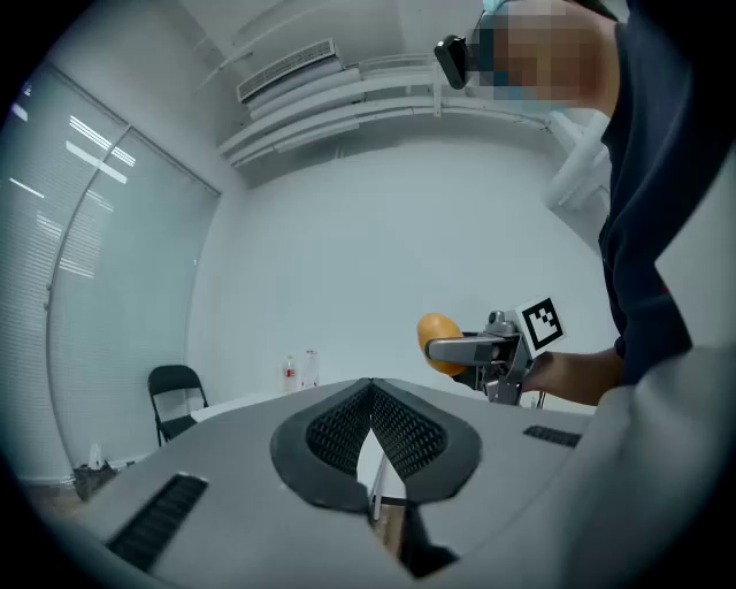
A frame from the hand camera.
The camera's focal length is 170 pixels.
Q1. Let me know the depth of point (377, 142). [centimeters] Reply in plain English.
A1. The camera sees point (377, 142) at a depth of 133.9 centimeters.

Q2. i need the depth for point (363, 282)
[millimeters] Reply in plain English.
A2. The z-distance from the camera to point (363, 282) is 1026 millimeters.

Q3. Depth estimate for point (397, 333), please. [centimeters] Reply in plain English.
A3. Along the camera's viewing axis, point (397, 333) is 91.2 centimeters out.

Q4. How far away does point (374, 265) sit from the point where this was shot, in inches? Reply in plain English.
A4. From where the picture was taken, point (374, 265) is about 40.8 inches away.

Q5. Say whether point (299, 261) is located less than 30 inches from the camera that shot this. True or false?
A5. false

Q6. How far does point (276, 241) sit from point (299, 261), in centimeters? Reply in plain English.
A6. Point (299, 261) and point (276, 241) sit about 35.8 centimeters from each other.

